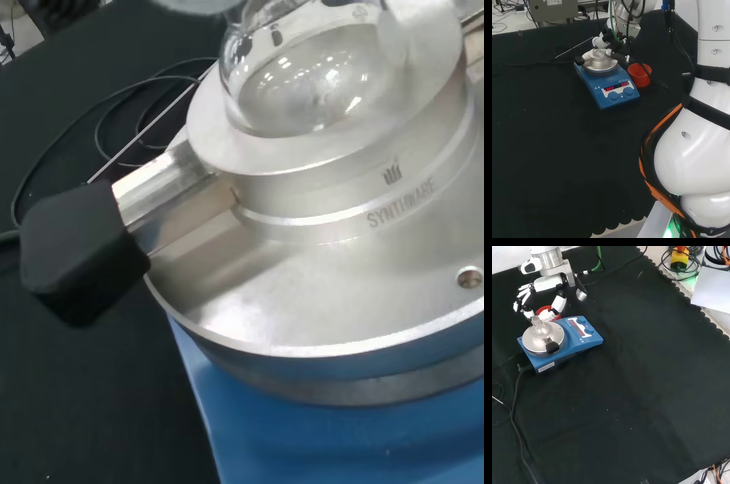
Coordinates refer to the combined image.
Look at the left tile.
> Grasp planning: width of the black handle knob at x=79, y=254? Report lengths in cm. Reply in plain English.
Something like 3 cm.
